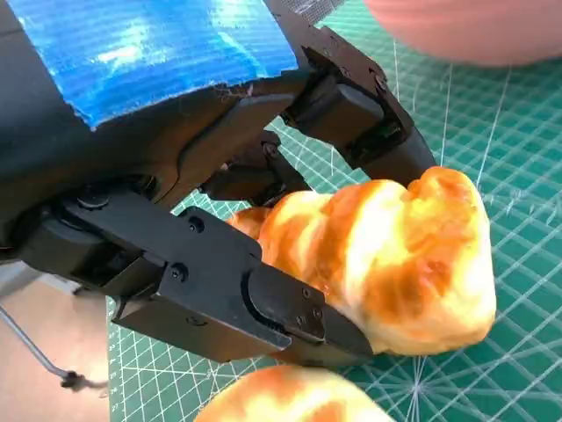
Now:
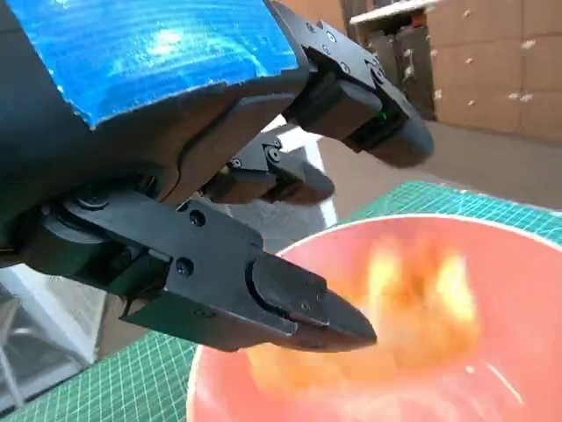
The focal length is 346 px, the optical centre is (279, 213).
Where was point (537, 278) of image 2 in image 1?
out of view
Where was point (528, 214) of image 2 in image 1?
out of view
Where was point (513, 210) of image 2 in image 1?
out of view
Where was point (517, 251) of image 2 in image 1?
out of view
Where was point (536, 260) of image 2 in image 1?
out of view
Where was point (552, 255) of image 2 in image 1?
out of view
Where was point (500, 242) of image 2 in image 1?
out of view
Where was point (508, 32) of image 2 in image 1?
out of view
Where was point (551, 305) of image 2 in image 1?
out of view
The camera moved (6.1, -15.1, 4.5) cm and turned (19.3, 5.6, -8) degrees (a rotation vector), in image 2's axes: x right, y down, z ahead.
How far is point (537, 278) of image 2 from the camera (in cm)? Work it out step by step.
In image 1: out of view, so can't triangulate
Depth ~ 18.0 cm
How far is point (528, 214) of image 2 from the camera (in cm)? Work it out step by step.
In image 1: out of view, so can't triangulate
Depth ~ 34.4 cm
